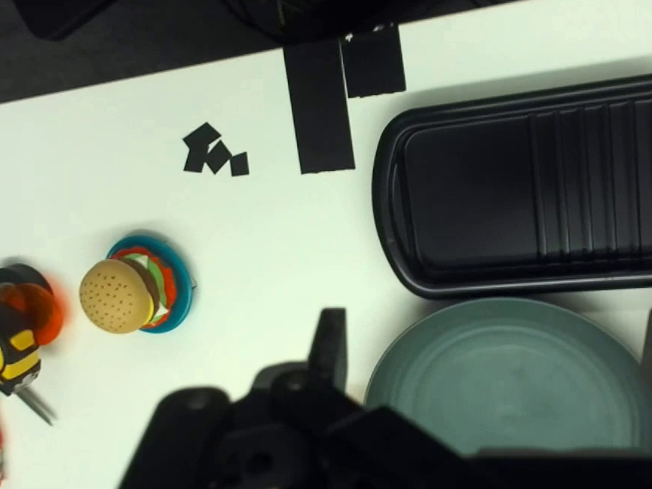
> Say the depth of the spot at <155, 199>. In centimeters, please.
The camera is 54.2 cm from the spot at <155, 199>.
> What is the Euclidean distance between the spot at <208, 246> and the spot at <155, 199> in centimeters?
Straight line: 6.7 cm.
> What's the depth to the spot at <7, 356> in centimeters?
Roughly 55.6 cm from the viewpoint.
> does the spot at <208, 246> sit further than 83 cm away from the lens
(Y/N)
N.
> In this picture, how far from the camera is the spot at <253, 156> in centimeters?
Maybe 49.9 cm.
